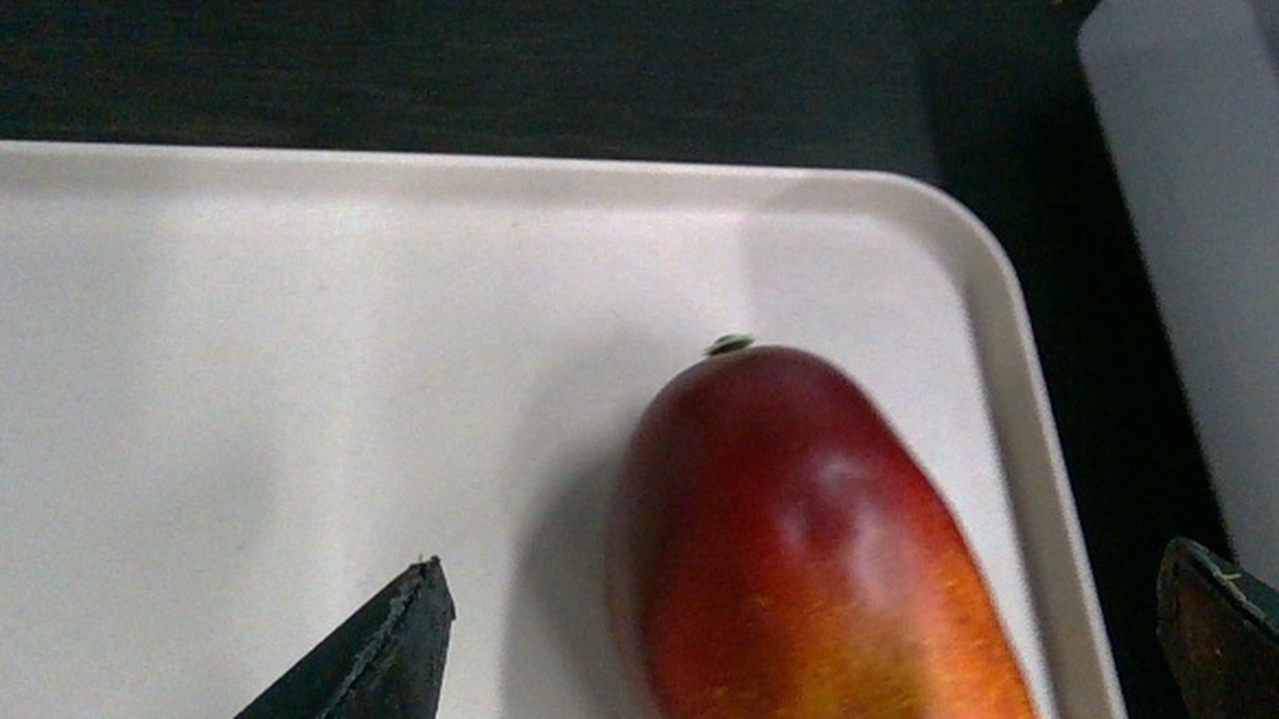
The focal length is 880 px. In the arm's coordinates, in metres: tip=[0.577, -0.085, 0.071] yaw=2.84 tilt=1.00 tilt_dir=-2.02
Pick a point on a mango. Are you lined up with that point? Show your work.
Mango: at (822, 619)
Going straight down, the gripper lands at: (743, 619)
Error right in the picture ≈ 0.011 m
Error up in the picture ≈ -0.001 m
Picture right, in the arm's axes = (cos(yaw), sin(yaw)) = (cos(2.84), sin(2.84)) = (-0.955, 0.297)
Picture up, in the arm's axes = (-sin(yaw), cos(yaw)) = (-0.297, -0.955)
Move = error right × picture right + error up × picture up = 0.011 × (-0.955, 0.297) + (-0.001) × (-0.297, -0.955) = (-0.010, 0.004) m
New position = tip + move = (0.577, -0.085) + (-0.010, 0.004) = (0.567, -0.081) m
Distance to move = √((-0.010)² + 0.004²) = 0.011 m
Lined up (within 0.02 m)? 0.011 < 0.02, so yes
